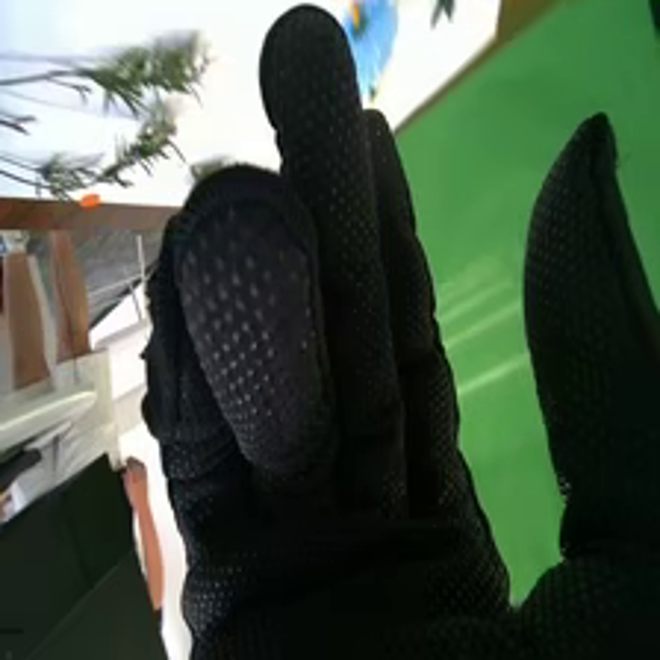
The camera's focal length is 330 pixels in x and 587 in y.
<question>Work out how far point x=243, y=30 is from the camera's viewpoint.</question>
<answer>Somewhere near 7.5in.</answer>
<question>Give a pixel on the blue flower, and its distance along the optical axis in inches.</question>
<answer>x=372, y=42, 8.7in</answer>
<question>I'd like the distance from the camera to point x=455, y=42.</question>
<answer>The depth is 13.5in.</answer>
